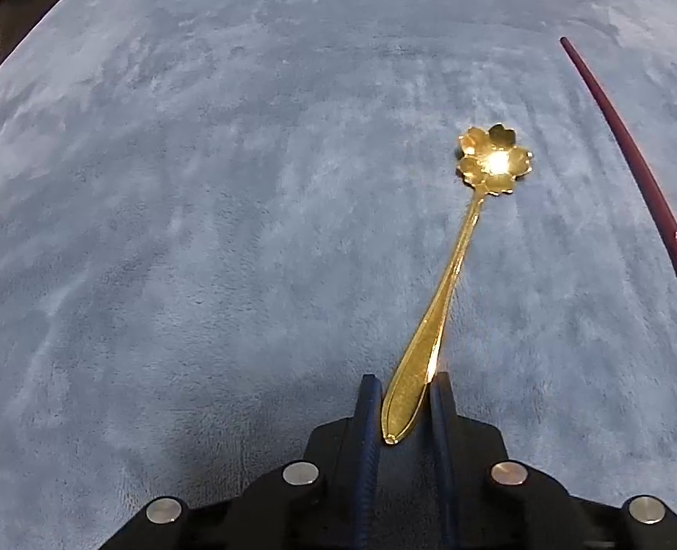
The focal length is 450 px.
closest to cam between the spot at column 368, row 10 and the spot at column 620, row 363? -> the spot at column 620, row 363
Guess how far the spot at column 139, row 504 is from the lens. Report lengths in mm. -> 111 millimetres
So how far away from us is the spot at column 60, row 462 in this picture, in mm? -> 116 millimetres
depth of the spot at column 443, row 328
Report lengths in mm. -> 133 millimetres
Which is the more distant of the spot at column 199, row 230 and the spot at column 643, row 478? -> the spot at column 199, row 230
